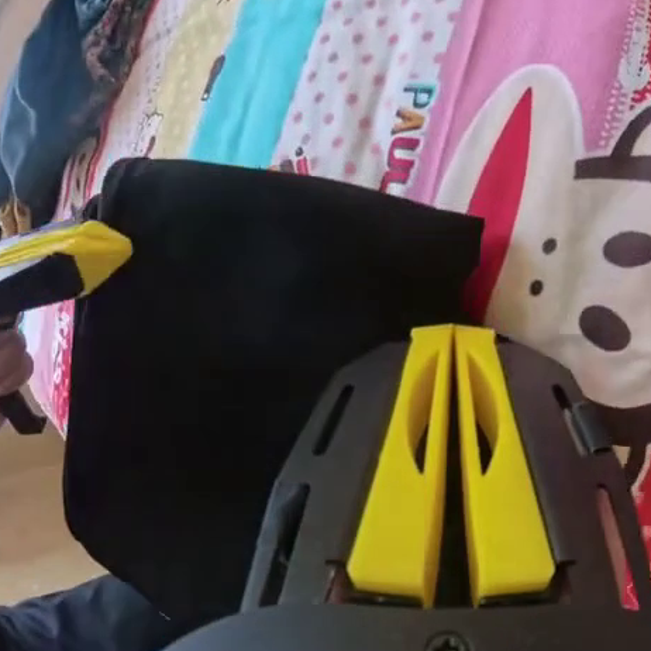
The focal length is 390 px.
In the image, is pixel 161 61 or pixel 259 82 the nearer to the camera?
pixel 259 82

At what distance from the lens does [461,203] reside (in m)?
0.161

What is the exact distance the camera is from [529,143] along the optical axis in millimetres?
139

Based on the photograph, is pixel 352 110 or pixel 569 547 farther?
pixel 352 110

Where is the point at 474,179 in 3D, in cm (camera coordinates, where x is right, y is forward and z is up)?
(6.2, 15.7, 6.5)

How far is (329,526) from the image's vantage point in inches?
2.63

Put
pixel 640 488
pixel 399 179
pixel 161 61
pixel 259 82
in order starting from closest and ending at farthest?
pixel 640 488 < pixel 399 179 < pixel 259 82 < pixel 161 61

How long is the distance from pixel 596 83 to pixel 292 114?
0.170m

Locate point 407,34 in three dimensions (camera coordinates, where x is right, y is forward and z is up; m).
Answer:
(0.034, 0.179, 0.158)

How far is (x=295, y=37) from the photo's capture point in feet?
0.747

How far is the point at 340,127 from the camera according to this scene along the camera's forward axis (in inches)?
8.14

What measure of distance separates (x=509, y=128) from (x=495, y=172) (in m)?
0.021

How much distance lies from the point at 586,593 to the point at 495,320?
0.387ft

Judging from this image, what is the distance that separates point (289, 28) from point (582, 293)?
0.824ft

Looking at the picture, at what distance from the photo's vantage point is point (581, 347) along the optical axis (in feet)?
0.412

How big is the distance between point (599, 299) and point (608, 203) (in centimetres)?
3.8

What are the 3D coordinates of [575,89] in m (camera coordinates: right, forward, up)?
(0.096, 0.124, 0.102)

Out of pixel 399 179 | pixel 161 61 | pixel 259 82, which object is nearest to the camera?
pixel 399 179

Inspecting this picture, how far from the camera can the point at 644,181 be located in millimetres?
109

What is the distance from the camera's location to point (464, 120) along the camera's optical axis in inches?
6.31

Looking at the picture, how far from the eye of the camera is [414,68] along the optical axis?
17.7 centimetres

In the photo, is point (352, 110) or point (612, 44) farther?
point (352, 110)

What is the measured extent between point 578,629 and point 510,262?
0.135 meters
